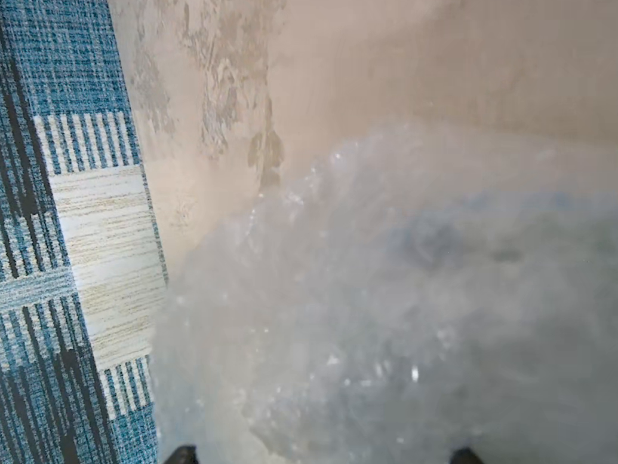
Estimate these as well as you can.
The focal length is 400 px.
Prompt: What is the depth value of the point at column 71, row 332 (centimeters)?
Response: 55.2 cm

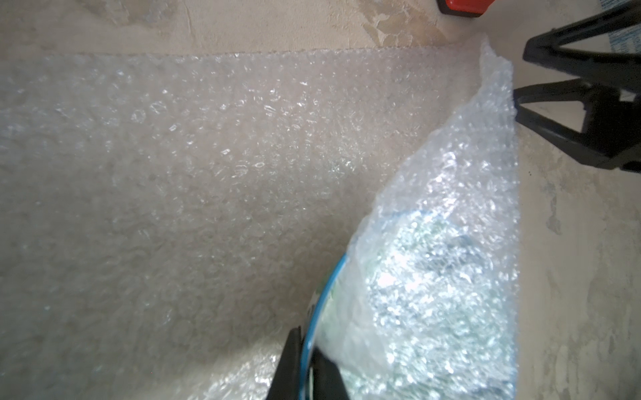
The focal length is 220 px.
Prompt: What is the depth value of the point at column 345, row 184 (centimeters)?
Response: 14.7 cm

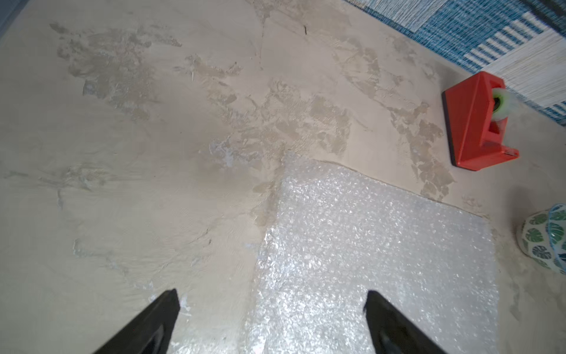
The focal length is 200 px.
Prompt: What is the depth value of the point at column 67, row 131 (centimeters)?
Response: 20.2 cm

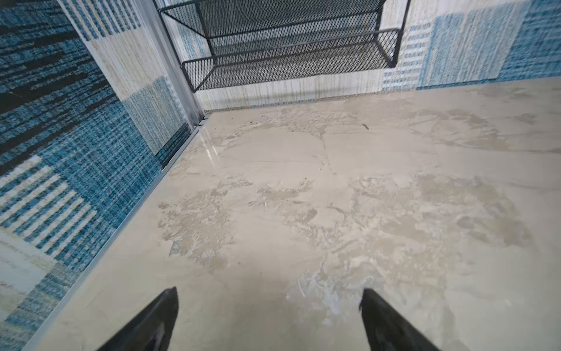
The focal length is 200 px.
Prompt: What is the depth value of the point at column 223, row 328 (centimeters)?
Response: 15.7 cm

